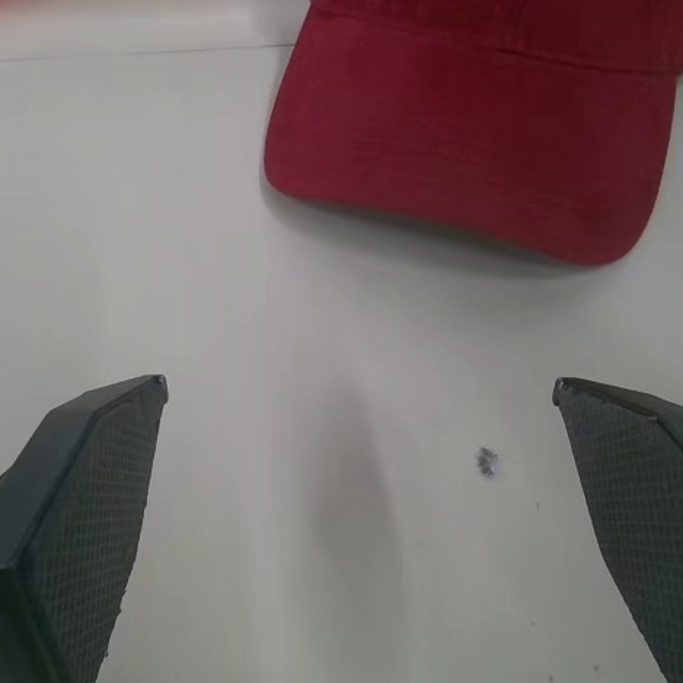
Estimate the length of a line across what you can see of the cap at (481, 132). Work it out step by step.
Physical size: about 16.6 cm
Endpoints: (268, 132), (669, 132)
Size in the image = 669 - 268 = 401 px
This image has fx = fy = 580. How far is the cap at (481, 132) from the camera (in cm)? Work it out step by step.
Depth = focal length * physical size / size in the image = 580 * 16.6 / 401 = 24.0 cm
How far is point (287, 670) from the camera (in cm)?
13.2
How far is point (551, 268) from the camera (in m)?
0.212
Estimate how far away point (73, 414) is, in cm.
7.5
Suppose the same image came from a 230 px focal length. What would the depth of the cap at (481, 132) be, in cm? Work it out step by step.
Depth = focal length * physical size / size in the image = 230 * 16.6 / 401 = 9.5 cm
